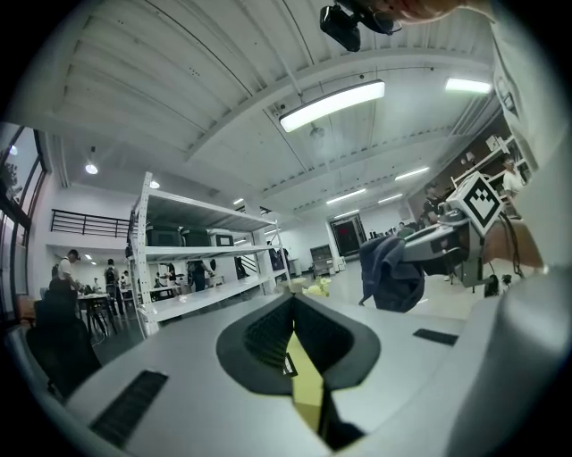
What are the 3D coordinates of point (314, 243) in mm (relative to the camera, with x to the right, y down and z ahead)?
(1078, 593, 5307)

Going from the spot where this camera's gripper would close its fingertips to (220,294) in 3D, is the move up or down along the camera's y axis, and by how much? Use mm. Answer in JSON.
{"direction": "down", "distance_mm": 522}

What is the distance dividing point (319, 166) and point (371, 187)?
7.574 feet

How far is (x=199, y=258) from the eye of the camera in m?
1.468

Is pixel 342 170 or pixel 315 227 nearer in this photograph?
pixel 342 170

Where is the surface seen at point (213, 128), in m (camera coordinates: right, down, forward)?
(-0.876, -1.183, 1.265)

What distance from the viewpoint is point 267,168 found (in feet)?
7.877

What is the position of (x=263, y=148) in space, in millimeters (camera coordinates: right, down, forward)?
(-373, -1247, 1904)

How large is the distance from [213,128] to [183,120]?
365 millimetres

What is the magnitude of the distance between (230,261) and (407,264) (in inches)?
180.50

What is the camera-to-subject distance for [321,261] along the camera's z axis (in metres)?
5.090

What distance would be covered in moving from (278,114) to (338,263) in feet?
17.543

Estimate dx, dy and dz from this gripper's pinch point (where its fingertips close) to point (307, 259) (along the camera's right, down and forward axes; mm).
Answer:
(825, 1193, 5204)

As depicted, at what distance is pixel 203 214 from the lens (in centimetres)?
131.8

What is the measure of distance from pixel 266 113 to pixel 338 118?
3.349 ft

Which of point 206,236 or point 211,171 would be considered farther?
point 211,171

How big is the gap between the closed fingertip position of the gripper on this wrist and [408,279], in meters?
0.193

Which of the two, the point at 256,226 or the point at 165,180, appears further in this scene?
the point at 165,180

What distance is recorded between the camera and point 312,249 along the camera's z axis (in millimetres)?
5279

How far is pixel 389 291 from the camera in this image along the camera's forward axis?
187 millimetres

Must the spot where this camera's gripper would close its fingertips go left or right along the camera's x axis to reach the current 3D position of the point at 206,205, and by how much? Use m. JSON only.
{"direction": "left", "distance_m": 0.771}

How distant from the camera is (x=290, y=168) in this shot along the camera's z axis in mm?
2553

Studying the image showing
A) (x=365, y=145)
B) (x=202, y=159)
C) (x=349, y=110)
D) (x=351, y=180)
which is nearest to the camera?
(x=349, y=110)

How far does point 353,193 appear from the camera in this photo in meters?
3.606

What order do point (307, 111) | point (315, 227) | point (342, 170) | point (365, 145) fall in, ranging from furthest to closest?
point (315, 227) → point (342, 170) → point (365, 145) → point (307, 111)

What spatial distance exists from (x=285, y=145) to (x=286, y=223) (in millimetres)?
3951

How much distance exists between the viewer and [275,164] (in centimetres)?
234.8
